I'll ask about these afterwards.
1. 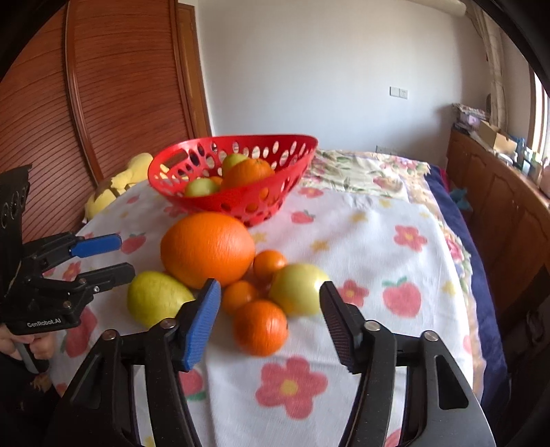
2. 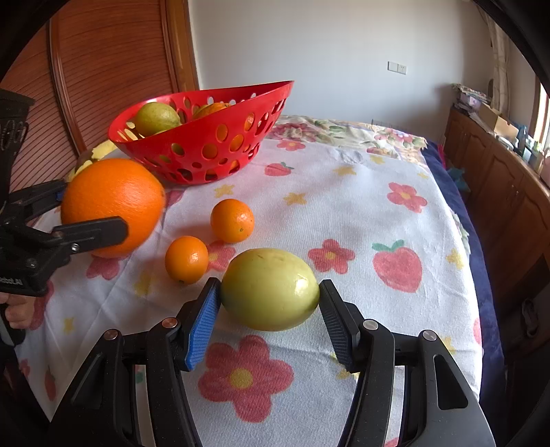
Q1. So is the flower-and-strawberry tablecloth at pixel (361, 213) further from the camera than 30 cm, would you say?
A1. Nope

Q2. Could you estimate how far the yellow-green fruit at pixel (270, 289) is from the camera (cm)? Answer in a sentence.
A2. It's about 9.5 cm away.

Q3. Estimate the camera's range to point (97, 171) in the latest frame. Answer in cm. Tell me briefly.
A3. Close to 10.1 cm.

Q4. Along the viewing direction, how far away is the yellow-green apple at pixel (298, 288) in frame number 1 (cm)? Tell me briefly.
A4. About 16.2 cm.

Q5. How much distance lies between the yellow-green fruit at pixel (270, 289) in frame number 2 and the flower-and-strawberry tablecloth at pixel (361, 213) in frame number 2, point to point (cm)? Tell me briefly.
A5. Close to 13.8 cm.

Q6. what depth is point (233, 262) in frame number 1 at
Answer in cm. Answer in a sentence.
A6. Point (233, 262) in frame number 1 sits about 18.2 cm away.

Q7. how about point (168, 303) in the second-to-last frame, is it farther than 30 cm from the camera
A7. Nope

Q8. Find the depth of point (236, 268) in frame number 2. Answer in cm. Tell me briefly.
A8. 10.5 cm or so.

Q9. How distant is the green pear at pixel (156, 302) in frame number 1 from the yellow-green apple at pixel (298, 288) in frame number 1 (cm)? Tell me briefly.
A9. Best guess: 11.7 cm.

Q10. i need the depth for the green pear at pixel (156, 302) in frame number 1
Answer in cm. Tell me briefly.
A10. Roughly 14.9 cm from the viewpoint.

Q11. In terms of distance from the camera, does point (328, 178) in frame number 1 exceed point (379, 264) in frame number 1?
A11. Yep

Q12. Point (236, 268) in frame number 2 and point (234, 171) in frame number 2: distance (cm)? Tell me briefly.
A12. Roughly 16.9 cm.

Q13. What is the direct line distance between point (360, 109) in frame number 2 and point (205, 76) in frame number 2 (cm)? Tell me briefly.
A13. About 160.7 cm, straight-line.

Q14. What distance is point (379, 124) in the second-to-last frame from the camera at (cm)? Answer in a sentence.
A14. I'd say 159.0 cm.

